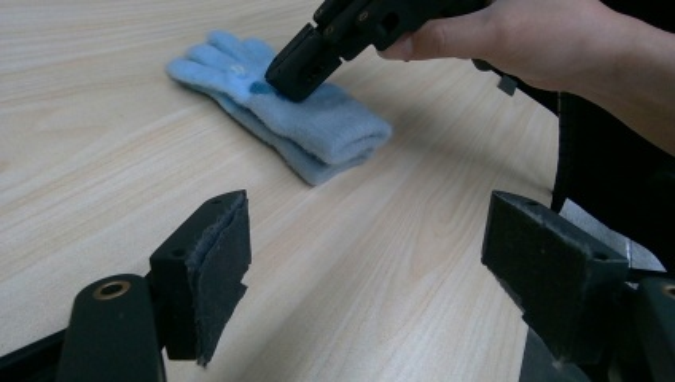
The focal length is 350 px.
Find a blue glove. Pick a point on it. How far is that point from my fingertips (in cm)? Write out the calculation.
Where the fingertips would meet: pixel (367, 214), depth ≈ 11.4 cm
Blue glove: pixel (323, 131), depth ≈ 19.1 cm
Ahead = object depth - fingertip depth = 19.1 - 11.4 = 7.7 cm
Right of the fingertips ≈ -1.7 cm
Down from the fingertips ≈ -4.0 cm
Total distance = √(ahead² + right² + down²) = √(7.7² + (-1.7)² + (-4.0)²) = 8.8 cm
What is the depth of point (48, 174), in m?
0.146
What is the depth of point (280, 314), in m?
0.146
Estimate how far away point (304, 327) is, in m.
0.146
